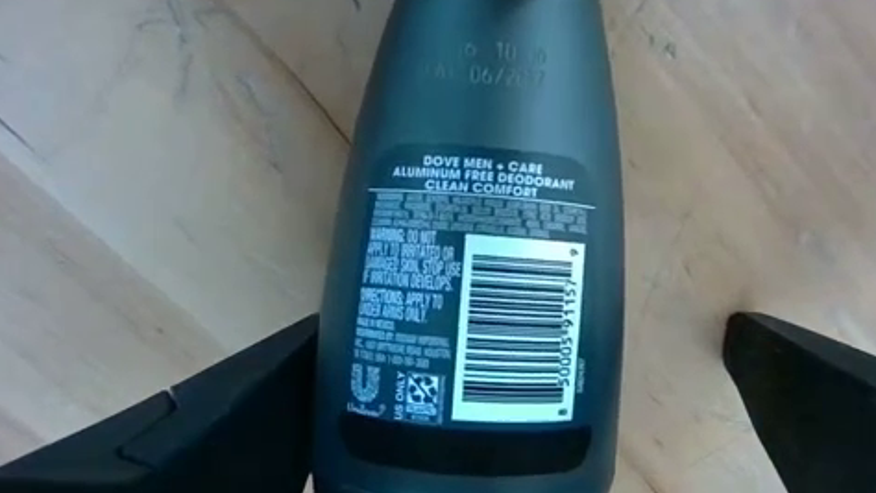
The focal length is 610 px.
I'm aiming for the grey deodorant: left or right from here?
Left
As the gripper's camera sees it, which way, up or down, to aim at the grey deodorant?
Up
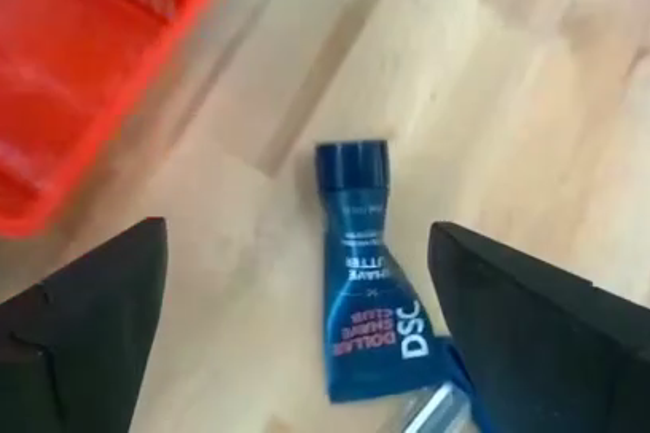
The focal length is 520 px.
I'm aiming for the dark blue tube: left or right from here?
Right
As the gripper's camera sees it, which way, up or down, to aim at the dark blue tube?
Down
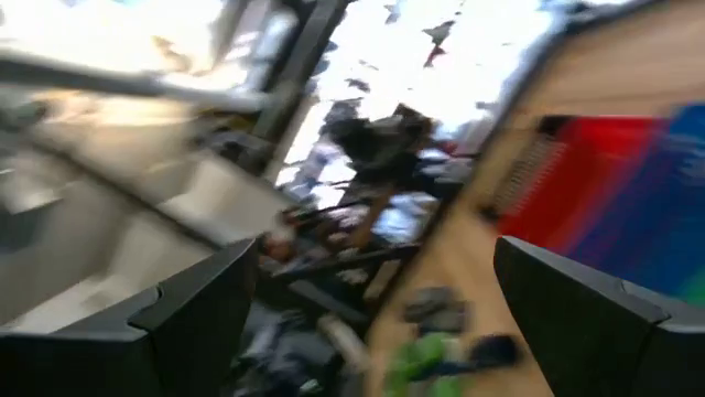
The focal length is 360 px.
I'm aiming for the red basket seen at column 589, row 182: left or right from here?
Right
